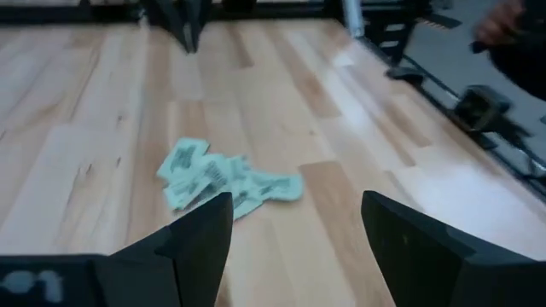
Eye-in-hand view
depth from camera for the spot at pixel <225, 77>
about 437 mm

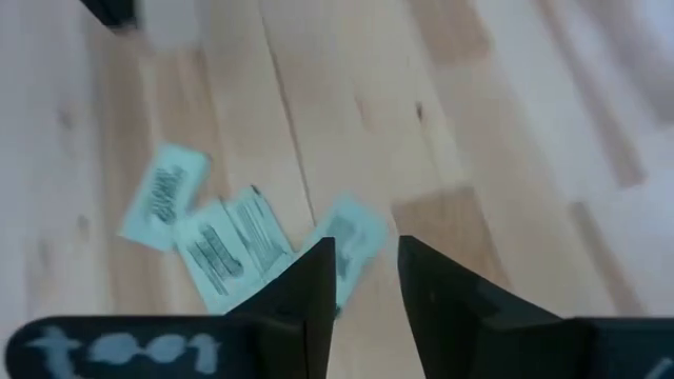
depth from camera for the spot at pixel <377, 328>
about 169 mm

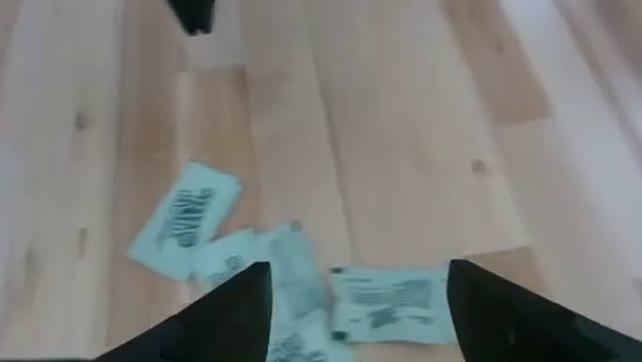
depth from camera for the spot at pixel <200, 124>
about 257 mm

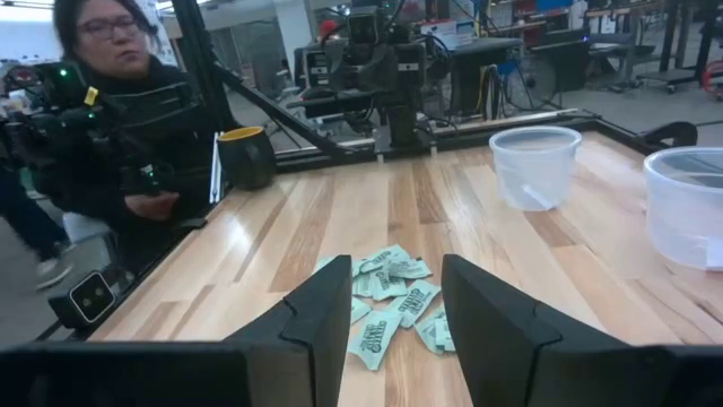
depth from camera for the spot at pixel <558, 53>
about 3348 mm

